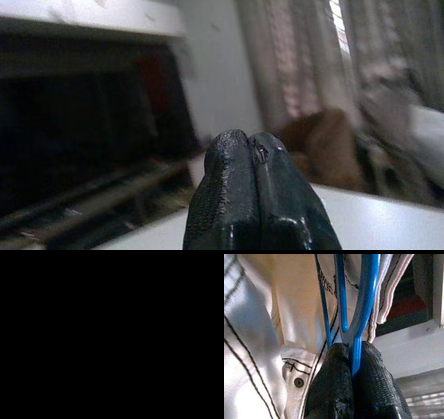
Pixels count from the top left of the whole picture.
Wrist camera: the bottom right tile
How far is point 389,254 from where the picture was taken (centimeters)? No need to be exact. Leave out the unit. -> 8
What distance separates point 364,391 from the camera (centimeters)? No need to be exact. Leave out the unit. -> 6
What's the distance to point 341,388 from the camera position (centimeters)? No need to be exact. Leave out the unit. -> 6
